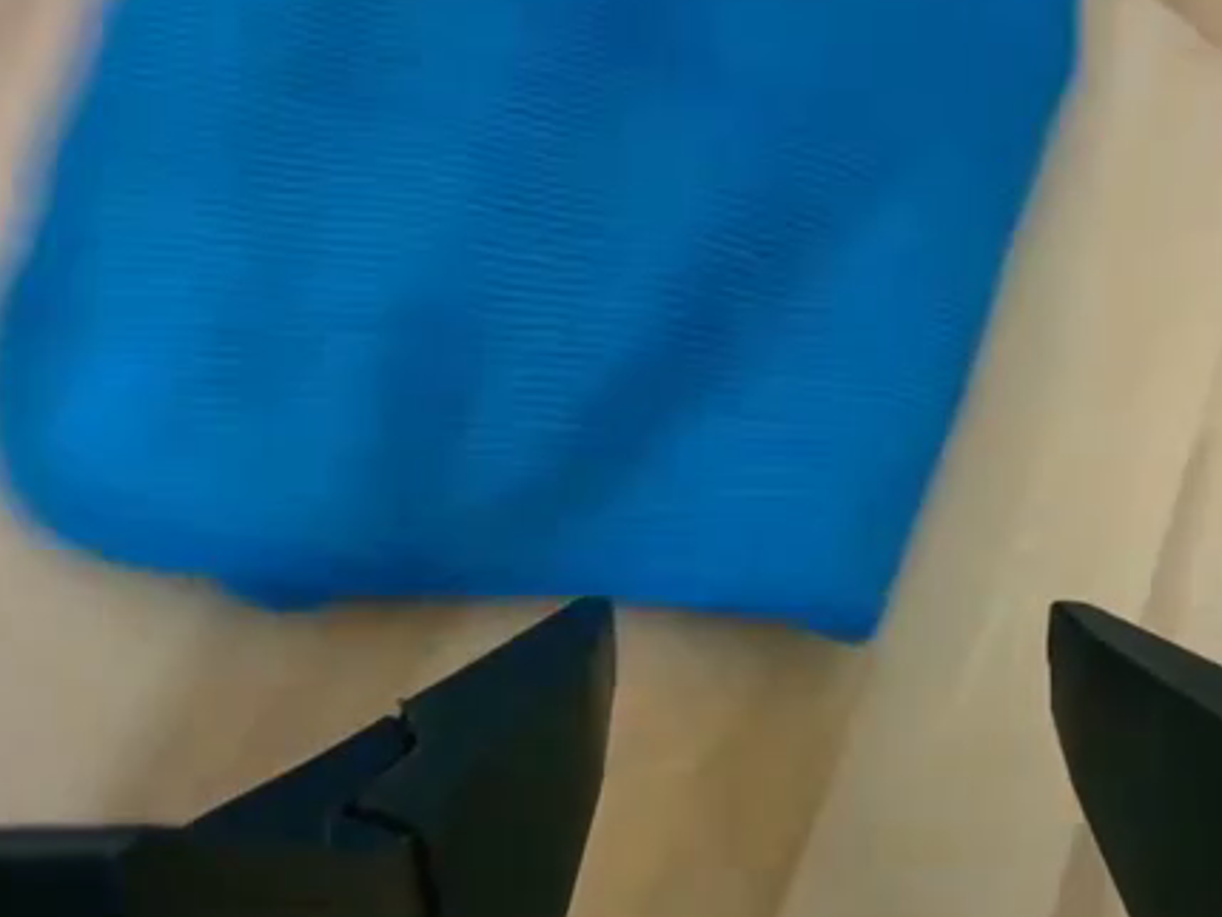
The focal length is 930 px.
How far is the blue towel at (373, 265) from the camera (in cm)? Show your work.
Real size ≈ 13.5 cm
Opposite edges: (27, 246), (988, 299)
Apparent size = √((988 − 27)² + (299 − 246)²) = 962 px
Distance from the camera = focal length × real size ÷ apparent size = 930 × 13.5 ÷ 962 = 13.1 cm
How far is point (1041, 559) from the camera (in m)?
0.154
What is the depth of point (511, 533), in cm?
12.5
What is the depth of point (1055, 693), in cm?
10.4
